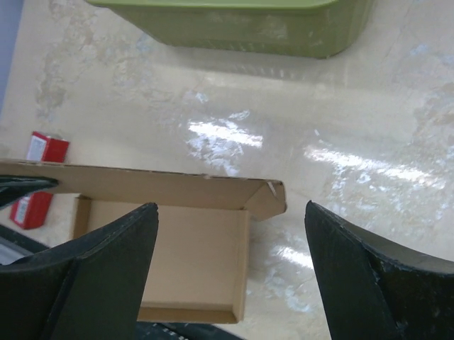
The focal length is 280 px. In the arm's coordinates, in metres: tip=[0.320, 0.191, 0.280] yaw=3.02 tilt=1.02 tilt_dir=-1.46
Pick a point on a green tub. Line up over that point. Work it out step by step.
Green tub: pixel (317, 28)
Where the gripper would land: (270, 205)
Gap right in the picture ~ 0.042 m
Gap up in the picture ~ 0.184 m
Picture right, in the arm's axes = (cos(yaw), sin(yaw)) = (cos(3.02), sin(3.02)) = (-0.993, 0.121)
Picture up, in the arm's axes = (-sin(yaw), cos(yaw)) = (-0.121, -0.993)
Move = gap right * picture right + gap up * picture up = 0.042 * (-0.993, 0.121) + 0.184 * (-0.121, -0.993) = (-0.064, -0.178) m
Target = tip + move = (0.320, 0.191) + (-0.064, -0.178) = (0.256, 0.013) m
Length of the move = sqrt((-0.064)**2 + (-0.178)**2) = 0.189 m
Lined up before the move (within 0.02 m)? 0.189 >= 0.02, so no
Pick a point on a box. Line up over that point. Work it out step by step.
Box: pixel (196, 283)
Where the gripper would land: (270, 205)
Gap right in the picture ~ -0.113 m
Gap up in the picture ~ -0.098 m
Picture right, in the arm's axes = (cos(yaw), sin(yaw)) = (cos(3.02), sin(3.02)) = (-0.993, 0.121)
Picture up, in the arm's axes = (-sin(yaw), cos(yaw)) = (-0.121, -0.993)
Move = gap right * picture right + gap up * picture up = -0.113 * (-0.993, 0.121) + (-0.098) * (-0.121, -0.993) = (0.124, 0.084) m
Target = tip + move = (0.320, 0.191) + (0.124, 0.084) = (0.444, 0.275) m
Length of the move = sqrt(0.124**2 + 0.084**2) = 0.150 m
Lined up before the move (within 0.02 m)? 0.150 >= 0.02, so no
